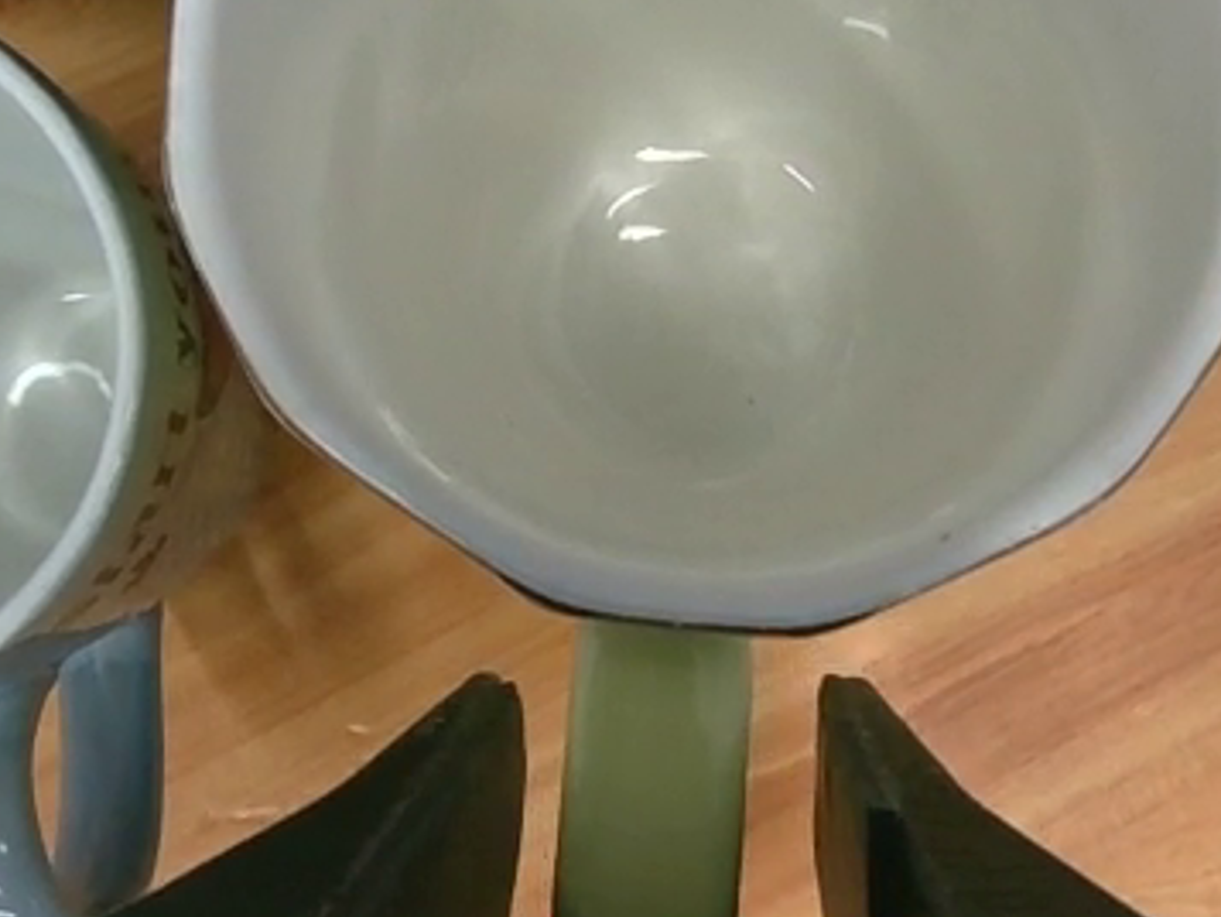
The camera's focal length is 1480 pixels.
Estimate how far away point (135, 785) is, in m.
0.174
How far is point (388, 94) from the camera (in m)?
0.122
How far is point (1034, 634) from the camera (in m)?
0.222
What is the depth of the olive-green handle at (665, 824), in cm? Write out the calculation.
True span ≈ 1.5 cm
Edge pixels: (563, 817), (740, 830)
Apparent span = √((740 - 563)² + (830 - 817)²) = 177 px
Depth = focal length × true span / apparent span = 1480 × 1.5 / 177 = 12.5 cm
